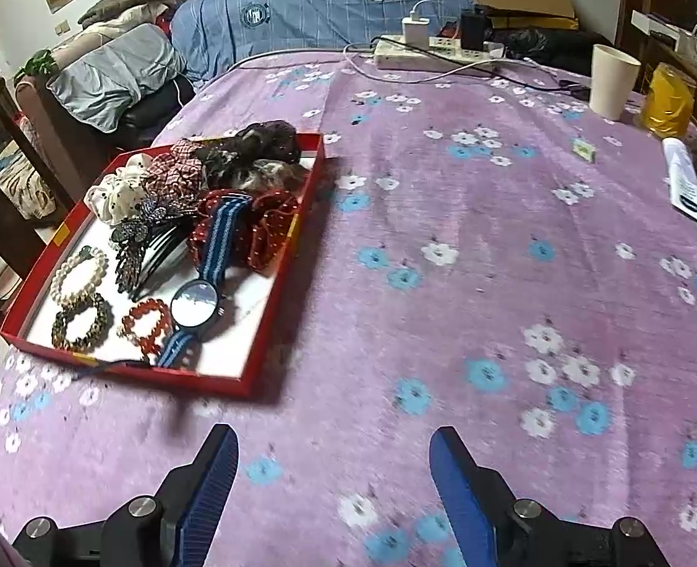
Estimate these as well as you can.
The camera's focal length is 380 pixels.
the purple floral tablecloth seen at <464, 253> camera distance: 28.4 centimetres.
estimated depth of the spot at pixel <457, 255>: 28.3 centimetres.
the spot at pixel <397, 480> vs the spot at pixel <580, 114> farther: The spot at pixel <580, 114>.
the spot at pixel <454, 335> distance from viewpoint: 24.0 centimetres.
